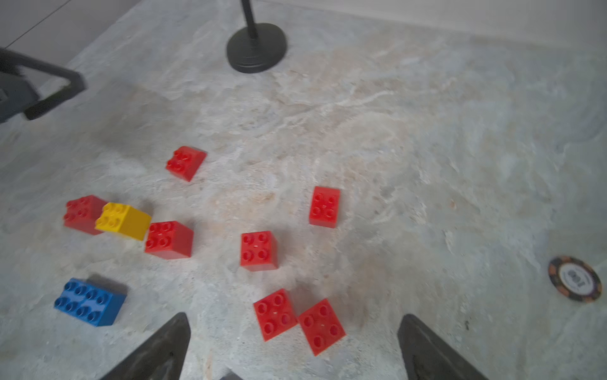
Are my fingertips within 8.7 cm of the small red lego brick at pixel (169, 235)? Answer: No
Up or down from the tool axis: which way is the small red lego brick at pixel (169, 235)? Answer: Down
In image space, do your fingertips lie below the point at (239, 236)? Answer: Yes
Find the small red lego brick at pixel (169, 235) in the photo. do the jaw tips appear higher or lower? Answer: Lower
